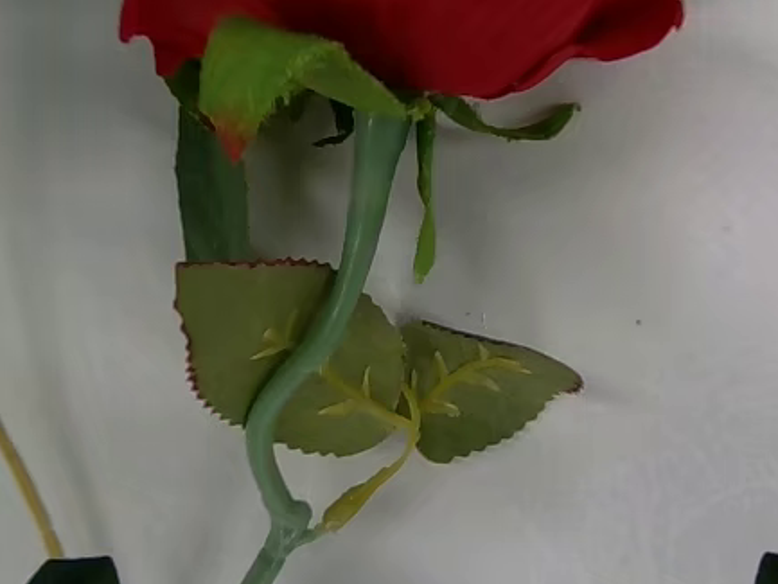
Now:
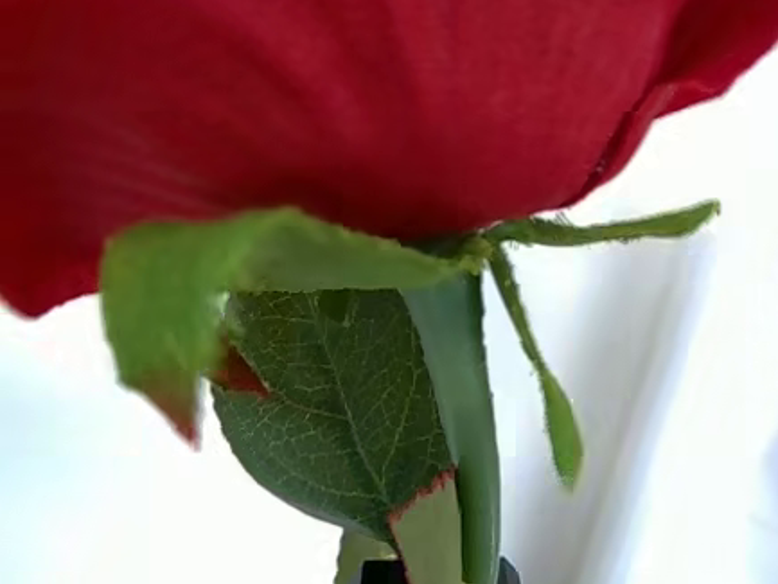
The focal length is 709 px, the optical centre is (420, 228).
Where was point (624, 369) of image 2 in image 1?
out of view
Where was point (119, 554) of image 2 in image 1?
out of view
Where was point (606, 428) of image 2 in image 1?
out of view
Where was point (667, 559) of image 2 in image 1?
out of view
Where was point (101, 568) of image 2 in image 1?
out of view
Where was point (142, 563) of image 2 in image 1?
out of view
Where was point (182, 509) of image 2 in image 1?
out of view
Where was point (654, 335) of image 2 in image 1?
out of view
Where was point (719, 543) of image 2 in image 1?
out of view
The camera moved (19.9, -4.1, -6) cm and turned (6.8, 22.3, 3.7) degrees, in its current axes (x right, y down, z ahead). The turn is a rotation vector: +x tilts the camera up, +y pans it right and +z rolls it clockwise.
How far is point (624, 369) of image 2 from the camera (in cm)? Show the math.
Same point in image 1: out of view, so can't triangulate
Depth by eye ≈ 26.9 cm
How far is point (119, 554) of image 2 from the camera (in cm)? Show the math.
Same point in image 1: out of view, so can't triangulate
Depth by eye ≈ 23.1 cm
